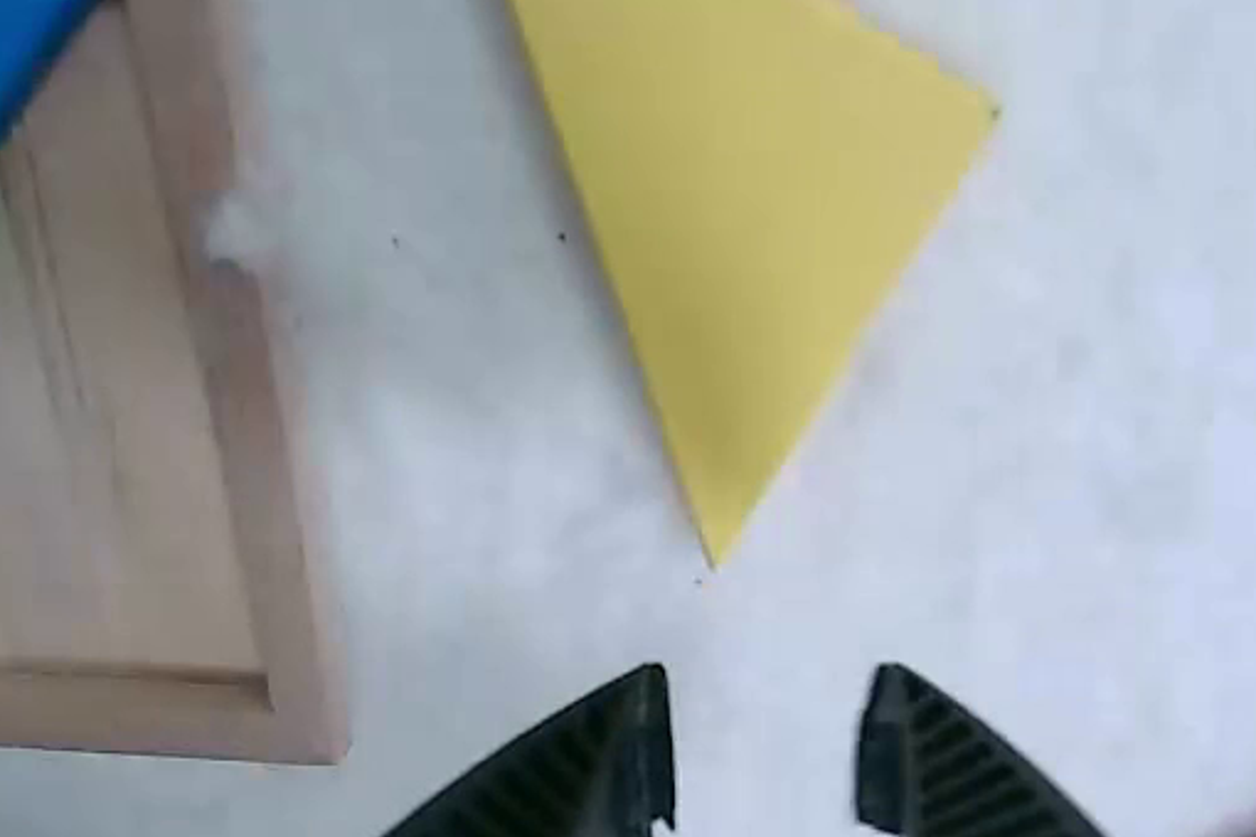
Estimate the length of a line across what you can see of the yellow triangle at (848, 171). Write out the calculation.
Physical size ≈ 4.8 cm
Edge pixels: (604, 258), (992, 120)
Size in the image = √((992 − 604)² + (258 − 120)²) = 412 px
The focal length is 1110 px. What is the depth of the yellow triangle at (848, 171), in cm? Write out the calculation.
Distance from the camera = focal length × physical size / size in the image = 1110 × 4.8 / 412 = 12.9 cm
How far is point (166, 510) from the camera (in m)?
0.16
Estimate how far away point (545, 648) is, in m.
0.17
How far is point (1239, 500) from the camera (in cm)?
15.0
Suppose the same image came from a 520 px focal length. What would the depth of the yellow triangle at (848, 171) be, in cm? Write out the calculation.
Distance from the camera = focal length × physical size / size in the image = 520 × 4.8 / 412 = 6.1 cm
